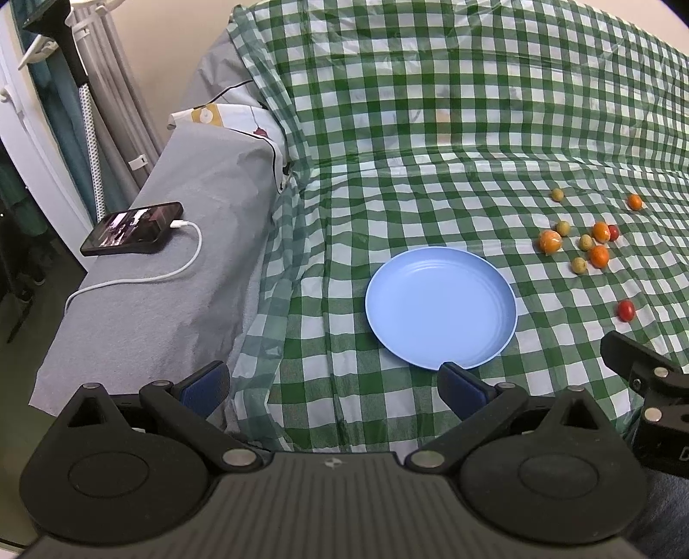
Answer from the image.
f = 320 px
Operator: Which is farther out, the surface at (383, 221) or the surface at (218, 388)? Reply in plain English.
Robot: That's the surface at (383, 221).
Operator: Tell me which of the surface at (375, 60) and the surface at (483, 398) is more distant from the lens. Reply in plain English.
Robot: It's the surface at (375, 60).
Operator: Tell me the distance between the camera and the surface at (289, 190). Reply in plain English.
Robot: 23.1 inches from the camera.
Operator: Give me the depth of the surface at (369, 53). Reply in plain English.
Robot: Its depth is about 20.8 inches.
Operator: Can you measure the surface at (289, 190) to the surface at (383, 221)? Reply in plain English.
Robot: That's roughly 7.7 inches.
Operator: Tell me the distance between the camera and the surface at (161, 149). Reply in plain English.
Robot: Looks like 34.1 inches.
